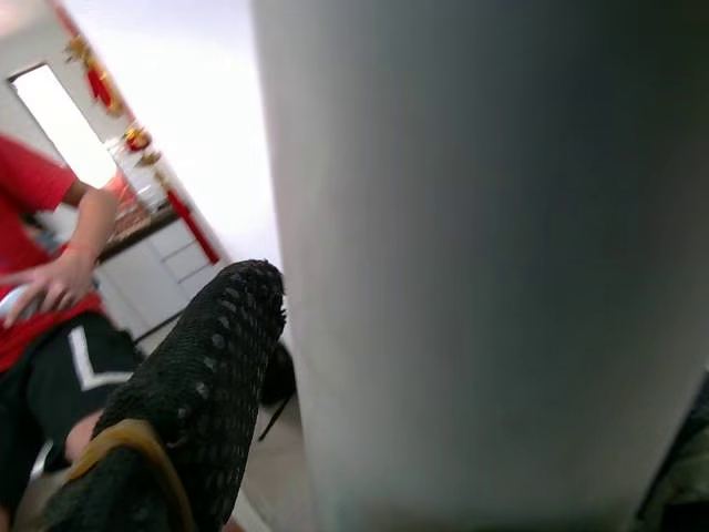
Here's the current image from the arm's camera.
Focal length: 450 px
[request] If you measured straight from the spot at pixel (315, 197) to the spot at pixel (260, 336) with a ruler, what would you get? Measure in cm.
[reply] 3.0
[request] distance from camera to the spot at pixel (315, 197)? Measure in cm.
[reply] 6.8
[request] How much distance separates the camera from the spot at pixel (17, 205)? Measure in cm.
[reply] 87.0
[request] Please compare the spot at pixel (266, 347) and the spot at pixel (625, 45) and say which is nearer to the camera.
[reply] spot at pixel (625, 45)
[request] Tell me the distance from the viewpoint to the spot at pixel (496, 22). Measure in cm.
[reply] 4.8
[request] is the spot at pixel (65, 173) more distant from the lens than the spot at pixel (260, 336)
Return a boolean.
[reply] True
[request] how far apart the spot at pixel (17, 205) and the spot at pixel (625, 45)
Measure in cm.
[reply] 107.4
